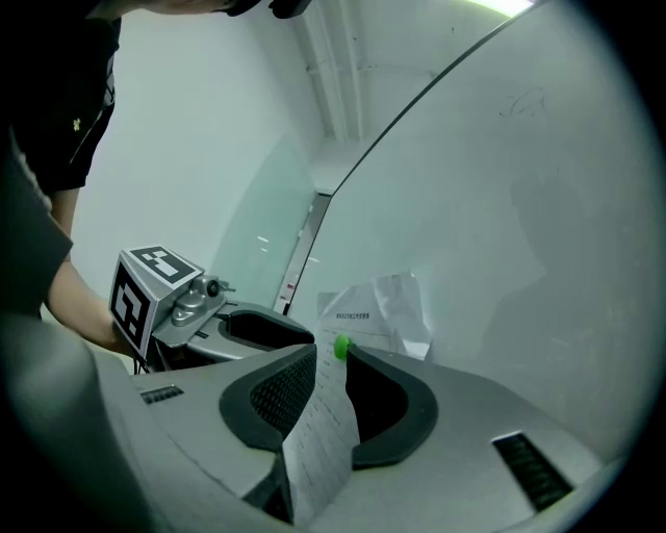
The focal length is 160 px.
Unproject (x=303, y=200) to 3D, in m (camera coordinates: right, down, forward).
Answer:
(-0.347, -0.738, 1.711)

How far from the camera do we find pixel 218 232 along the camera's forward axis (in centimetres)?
106.5

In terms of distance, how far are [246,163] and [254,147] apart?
189 mm

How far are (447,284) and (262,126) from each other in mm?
1812

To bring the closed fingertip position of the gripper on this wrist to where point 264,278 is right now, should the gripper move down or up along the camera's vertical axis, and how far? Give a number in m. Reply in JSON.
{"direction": "down", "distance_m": 0.079}

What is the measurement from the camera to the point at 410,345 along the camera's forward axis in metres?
0.098

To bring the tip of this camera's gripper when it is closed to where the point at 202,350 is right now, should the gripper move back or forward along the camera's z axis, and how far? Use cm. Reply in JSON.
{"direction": "back", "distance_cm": 2.1}

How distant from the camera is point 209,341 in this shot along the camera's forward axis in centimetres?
9.5

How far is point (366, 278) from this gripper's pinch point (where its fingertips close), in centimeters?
10.4

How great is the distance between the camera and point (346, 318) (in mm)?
197

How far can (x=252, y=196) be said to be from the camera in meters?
1.086

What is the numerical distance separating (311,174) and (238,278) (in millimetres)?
1646

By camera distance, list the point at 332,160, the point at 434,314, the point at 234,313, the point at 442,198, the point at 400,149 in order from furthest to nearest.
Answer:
the point at 332,160 > the point at 400,149 > the point at 234,313 > the point at 442,198 > the point at 434,314

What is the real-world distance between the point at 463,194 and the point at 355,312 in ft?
0.530

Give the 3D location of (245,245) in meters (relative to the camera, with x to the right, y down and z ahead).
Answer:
(-0.692, -0.153, 1.131)

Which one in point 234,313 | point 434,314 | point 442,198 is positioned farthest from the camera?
point 234,313

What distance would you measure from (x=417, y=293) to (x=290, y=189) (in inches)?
64.81

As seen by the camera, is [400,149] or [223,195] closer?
[400,149]

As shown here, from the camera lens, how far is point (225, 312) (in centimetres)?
14.2

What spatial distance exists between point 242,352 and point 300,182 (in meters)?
1.778

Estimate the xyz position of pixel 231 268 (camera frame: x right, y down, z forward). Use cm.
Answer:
(-76.1, 2.5, 105.3)

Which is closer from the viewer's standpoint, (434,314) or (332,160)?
(434,314)

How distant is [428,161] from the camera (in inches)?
5.91

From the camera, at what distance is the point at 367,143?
78.12 inches

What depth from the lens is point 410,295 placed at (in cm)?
11.8

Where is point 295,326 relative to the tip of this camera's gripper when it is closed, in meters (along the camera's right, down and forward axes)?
(-0.034, 0.012, 0.051)
